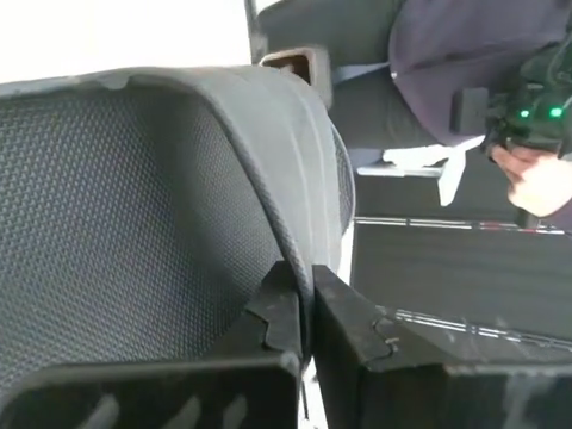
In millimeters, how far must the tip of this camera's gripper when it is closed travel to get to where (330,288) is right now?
22

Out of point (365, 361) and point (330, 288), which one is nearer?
point (365, 361)

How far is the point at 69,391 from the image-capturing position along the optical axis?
34mm

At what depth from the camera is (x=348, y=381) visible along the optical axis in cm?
6.7

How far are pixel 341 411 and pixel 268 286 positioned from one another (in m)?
0.030

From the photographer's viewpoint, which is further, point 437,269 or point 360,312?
point 437,269

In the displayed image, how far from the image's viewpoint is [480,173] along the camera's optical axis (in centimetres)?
203.5

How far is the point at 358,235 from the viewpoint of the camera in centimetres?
242.5

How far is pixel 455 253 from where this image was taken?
2122 mm

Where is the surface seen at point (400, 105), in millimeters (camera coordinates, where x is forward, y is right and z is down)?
(778, 229, -218)

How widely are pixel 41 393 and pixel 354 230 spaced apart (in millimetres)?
2445

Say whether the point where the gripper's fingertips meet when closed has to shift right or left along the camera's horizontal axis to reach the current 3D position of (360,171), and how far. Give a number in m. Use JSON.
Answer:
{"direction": "right", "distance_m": 0.264}

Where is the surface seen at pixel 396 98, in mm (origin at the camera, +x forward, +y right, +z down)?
(778, 219, -232)

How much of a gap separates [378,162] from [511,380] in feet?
4.599

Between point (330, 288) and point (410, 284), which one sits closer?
point (330, 288)

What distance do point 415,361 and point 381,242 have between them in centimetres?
235.1

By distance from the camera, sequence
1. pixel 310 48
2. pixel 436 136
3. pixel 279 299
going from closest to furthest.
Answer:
1. pixel 279 299
2. pixel 310 48
3. pixel 436 136

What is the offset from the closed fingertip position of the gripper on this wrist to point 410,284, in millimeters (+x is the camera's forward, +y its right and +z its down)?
(2137, 712, 383)

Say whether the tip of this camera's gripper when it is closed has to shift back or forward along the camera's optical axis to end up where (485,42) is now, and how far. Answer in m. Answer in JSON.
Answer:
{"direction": "forward", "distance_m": 0.542}

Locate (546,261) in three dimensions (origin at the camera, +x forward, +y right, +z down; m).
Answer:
(1.918, 1.279, 0.231)

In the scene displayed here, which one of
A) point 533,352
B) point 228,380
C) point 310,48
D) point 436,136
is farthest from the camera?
point 533,352

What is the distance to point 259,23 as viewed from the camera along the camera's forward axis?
301mm

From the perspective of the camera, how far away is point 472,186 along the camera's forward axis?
206.2 cm

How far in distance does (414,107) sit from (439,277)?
1648 mm

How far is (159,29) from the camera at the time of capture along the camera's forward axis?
21.6cm

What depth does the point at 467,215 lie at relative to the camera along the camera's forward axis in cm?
208.9

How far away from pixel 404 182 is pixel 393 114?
5.027 ft
